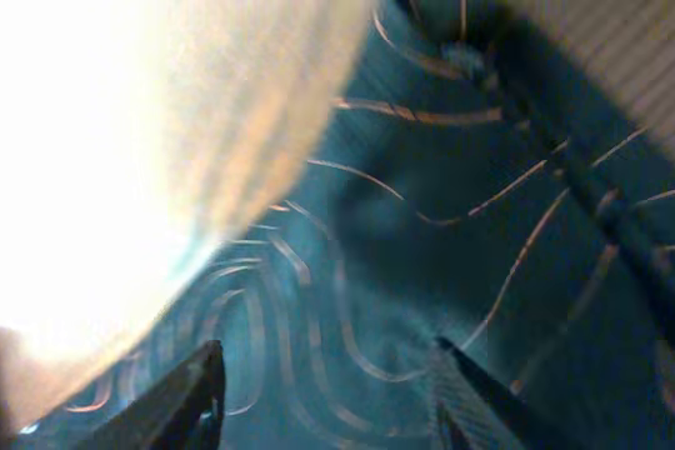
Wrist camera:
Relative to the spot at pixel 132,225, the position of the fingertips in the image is lower.
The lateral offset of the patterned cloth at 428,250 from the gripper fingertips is 3.2 centimetres to the right.
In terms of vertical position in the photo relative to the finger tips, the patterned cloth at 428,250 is further up.
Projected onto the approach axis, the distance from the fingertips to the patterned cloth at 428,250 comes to 3.8 centimetres.
